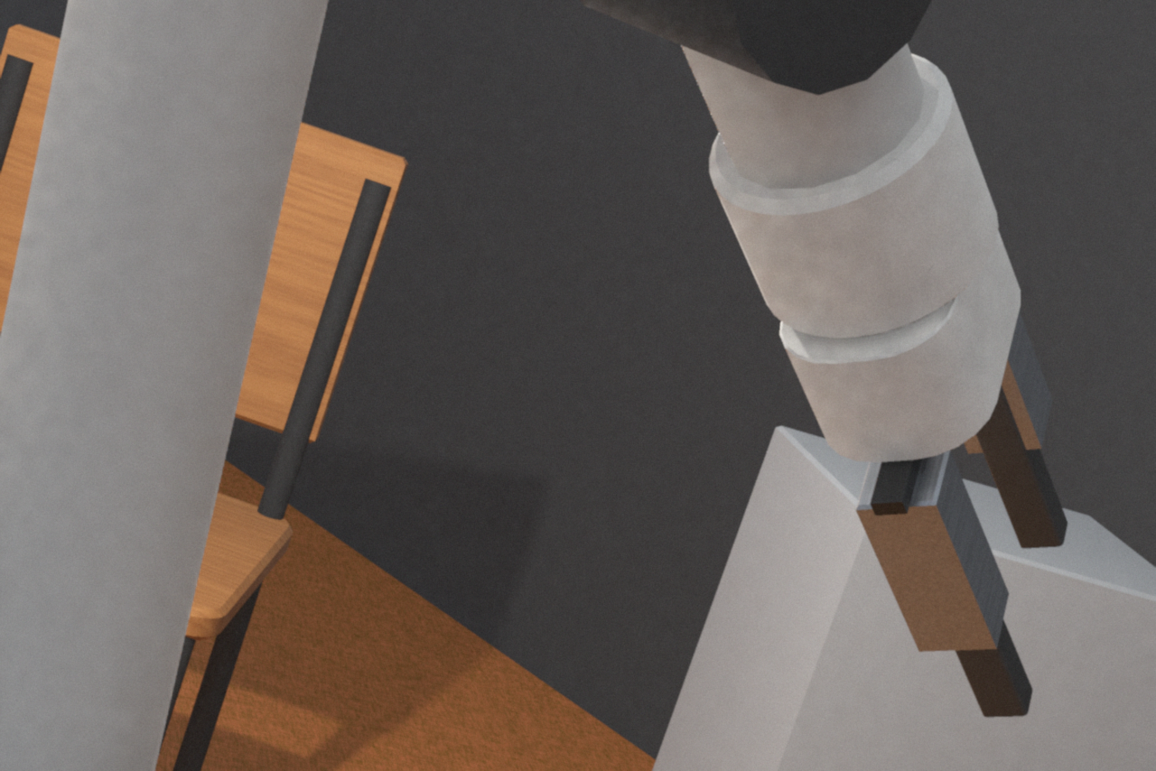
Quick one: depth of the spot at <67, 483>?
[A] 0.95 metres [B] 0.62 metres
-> B
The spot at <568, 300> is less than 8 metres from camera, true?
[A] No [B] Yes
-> B
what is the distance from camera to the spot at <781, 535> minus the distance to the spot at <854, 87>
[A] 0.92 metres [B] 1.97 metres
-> B
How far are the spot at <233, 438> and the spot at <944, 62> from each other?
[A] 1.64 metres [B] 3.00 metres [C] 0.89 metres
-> A
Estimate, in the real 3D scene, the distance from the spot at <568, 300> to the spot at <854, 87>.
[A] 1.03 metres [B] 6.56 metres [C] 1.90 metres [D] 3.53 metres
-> D
